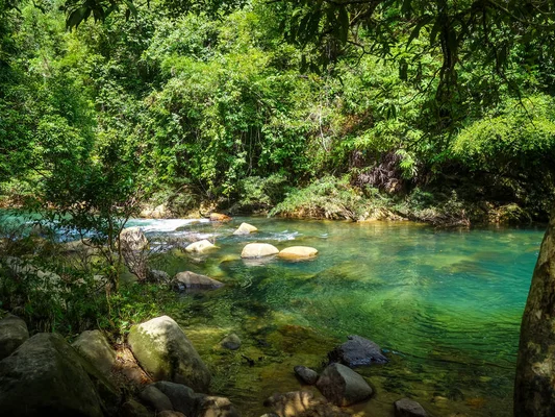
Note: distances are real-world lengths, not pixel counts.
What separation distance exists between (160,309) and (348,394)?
7.84 feet

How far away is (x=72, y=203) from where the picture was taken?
4205mm

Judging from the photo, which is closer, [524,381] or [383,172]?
[524,381]

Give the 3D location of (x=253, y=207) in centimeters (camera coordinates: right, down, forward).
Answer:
(-102, -2, 1742)

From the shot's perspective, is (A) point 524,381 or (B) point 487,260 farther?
(B) point 487,260

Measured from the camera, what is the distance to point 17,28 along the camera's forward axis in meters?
21.5

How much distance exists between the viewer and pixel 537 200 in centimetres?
1326

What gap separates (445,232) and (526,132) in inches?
143

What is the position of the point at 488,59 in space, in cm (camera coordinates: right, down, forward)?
(158, -111, 300)

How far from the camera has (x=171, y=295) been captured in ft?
16.9

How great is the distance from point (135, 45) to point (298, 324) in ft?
65.6

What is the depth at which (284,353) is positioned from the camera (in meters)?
4.72

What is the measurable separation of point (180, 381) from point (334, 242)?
25.9 feet

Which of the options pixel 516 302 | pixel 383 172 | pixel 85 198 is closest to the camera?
pixel 85 198

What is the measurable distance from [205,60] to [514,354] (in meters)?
18.0

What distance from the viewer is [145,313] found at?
172 inches

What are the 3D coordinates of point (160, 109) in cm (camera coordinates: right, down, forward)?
(-488, -413, 1719)

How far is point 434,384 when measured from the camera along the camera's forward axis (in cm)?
399

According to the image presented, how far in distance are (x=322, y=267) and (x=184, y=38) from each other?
14.7 metres

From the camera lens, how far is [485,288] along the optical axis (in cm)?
713

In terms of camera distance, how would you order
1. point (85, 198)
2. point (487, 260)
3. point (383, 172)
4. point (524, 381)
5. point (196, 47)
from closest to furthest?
point (524, 381)
point (85, 198)
point (487, 260)
point (383, 172)
point (196, 47)

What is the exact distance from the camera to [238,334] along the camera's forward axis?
5319 millimetres

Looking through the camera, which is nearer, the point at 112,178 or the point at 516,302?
the point at 112,178
